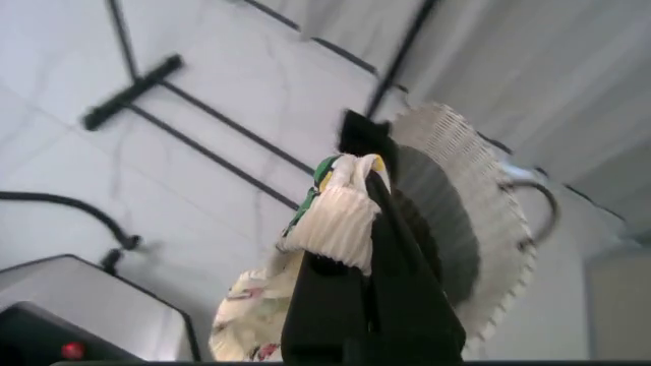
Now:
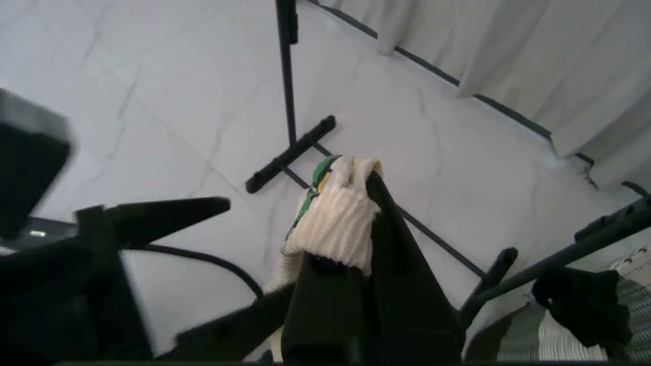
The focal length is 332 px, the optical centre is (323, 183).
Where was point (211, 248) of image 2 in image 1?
[45, 188]
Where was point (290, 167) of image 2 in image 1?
[135, 103]
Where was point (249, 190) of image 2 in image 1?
[88, 128]
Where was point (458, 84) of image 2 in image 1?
[298, 29]
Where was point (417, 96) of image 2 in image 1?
[264, 39]
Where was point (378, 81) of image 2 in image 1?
[226, 26]
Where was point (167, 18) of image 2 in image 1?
out of view
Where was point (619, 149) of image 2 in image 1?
[421, 76]
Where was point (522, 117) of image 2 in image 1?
[355, 57]
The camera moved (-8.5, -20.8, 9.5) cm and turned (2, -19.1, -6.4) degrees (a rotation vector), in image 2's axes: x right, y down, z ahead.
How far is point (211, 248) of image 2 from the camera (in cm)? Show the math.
Match in image 1: (45, 188)
Lens distortion: small
With the camera's turn undone = (45, 188) rotated by (-2, 19.1, 6.4) degrees = (197, 178)
Shift in y = 178 − 248 = -70 px
Pixels from centre = 178 − 183 = -5 px
Depth = (focal length × move down − pixels from centre × move ahead) ÷ shift = (332 × (-20.8) − (-5) × 9.5) ÷ (-70) = (-6905.6 − (-47.5)) ÷ (-70) = -6858.1 ÷ (-70) = 98.0 cm
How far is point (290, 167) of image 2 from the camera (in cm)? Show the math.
Match in image 1: (135, 103)
Lens distortion: small
With the camera's turn undone = (135, 103) rotated by (-2, 19.1, 6.4) degrees = (271, 111)
Shift in y = 111 − 167 = -56 px
Pixels from centre = 111 − 183 = -72 px
Depth = (focal length × move down − pixels from centre × move ahead) ÷ shift = (332 × (-20.8) − (-72) × 9.5) ÷ (-56) = (-6905.6 − (-684)) ÷ (-56) = -6221.6 ÷ (-56) = 111.1 cm
